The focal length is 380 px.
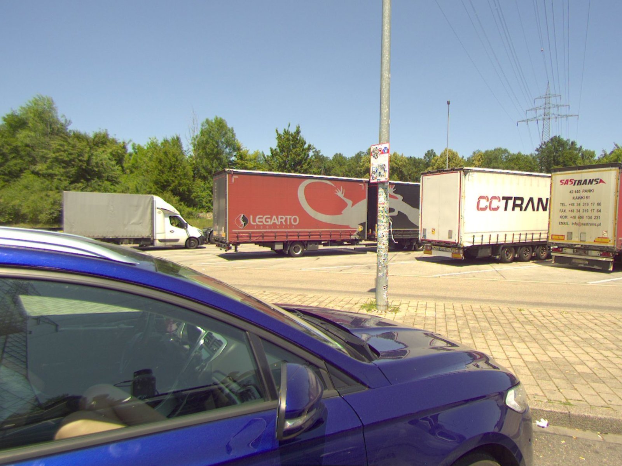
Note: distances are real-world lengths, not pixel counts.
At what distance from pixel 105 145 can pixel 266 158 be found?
18.1 meters

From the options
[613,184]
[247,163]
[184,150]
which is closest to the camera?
[613,184]

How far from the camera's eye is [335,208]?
20179mm

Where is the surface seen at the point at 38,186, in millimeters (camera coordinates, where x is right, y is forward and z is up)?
(-24642, 36215, 4072)

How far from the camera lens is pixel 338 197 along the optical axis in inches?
796

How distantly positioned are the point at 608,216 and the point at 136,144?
150 feet

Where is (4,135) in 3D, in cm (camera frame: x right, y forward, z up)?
(-3380, 4436, 1035)

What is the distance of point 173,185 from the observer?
37739 millimetres

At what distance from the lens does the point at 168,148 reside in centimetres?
3875

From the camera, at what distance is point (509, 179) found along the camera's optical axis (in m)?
16.8

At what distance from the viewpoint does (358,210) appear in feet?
68.1

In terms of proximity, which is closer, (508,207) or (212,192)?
(508,207)

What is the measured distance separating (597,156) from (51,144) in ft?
175

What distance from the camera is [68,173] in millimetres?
37323

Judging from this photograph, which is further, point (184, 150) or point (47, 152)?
point (184, 150)

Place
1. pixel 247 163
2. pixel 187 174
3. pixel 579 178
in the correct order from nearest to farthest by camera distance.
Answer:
pixel 579 178, pixel 187 174, pixel 247 163

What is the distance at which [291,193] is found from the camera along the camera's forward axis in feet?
62.3

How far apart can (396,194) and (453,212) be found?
6487 mm

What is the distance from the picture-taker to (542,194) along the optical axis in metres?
18.0

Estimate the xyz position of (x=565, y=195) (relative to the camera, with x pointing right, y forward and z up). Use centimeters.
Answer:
(1044, 1515, 146)

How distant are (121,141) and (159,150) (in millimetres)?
5582

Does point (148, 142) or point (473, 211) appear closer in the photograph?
point (473, 211)

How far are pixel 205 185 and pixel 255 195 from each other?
83.1 feet
